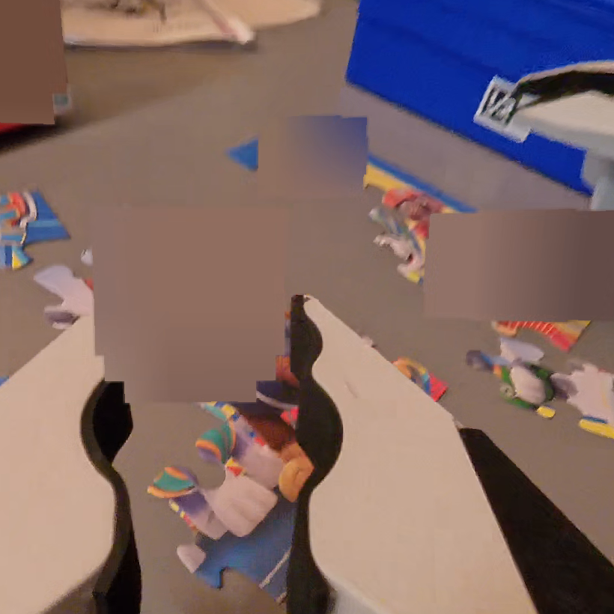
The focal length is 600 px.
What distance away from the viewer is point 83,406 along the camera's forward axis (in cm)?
9.2

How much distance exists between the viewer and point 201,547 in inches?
7.48

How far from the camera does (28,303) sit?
253 mm

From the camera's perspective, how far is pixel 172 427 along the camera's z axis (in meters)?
0.224

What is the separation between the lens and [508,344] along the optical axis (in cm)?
31.6

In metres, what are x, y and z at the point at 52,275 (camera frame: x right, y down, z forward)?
(-0.121, -0.014, 0.270)

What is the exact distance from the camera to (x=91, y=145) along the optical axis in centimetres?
36.6

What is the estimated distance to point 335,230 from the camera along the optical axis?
1.177ft

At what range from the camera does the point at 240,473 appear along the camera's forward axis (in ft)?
0.710

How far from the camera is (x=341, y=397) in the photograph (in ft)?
0.336
